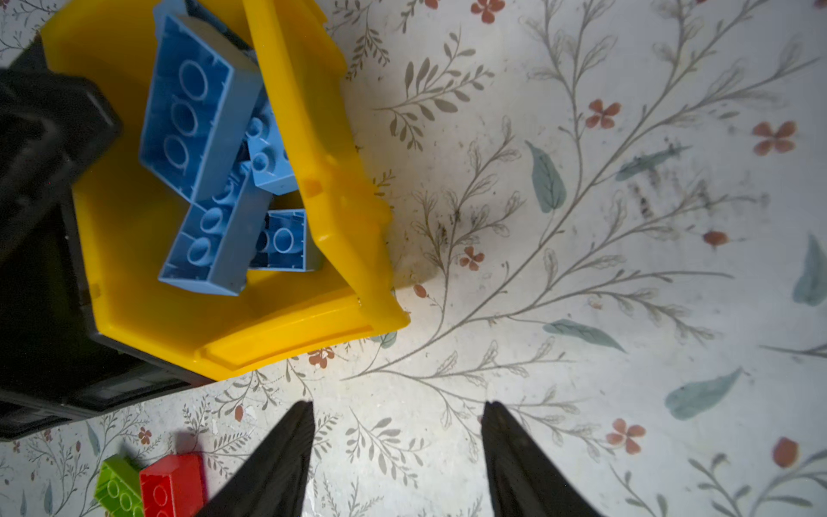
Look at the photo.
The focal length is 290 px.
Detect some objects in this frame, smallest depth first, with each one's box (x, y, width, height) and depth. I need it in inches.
- blue toy brick: [140, 4, 123, 198], 4.9 in
- blue toy brick: [245, 98, 53, 97], 5.5 in
- yellow plastic bin: [42, 0, 368, 380], 5.6 in
- blue toy brick: [159, 162, 113, 134], 5.6 in
- blue toy brick: [250, 209, 73, 63], 6.5 in
- red toy brick: [140, 455, 65, 62], 7.6 in
- green toy brick: [94, 456, 50, 61], 8.7 in

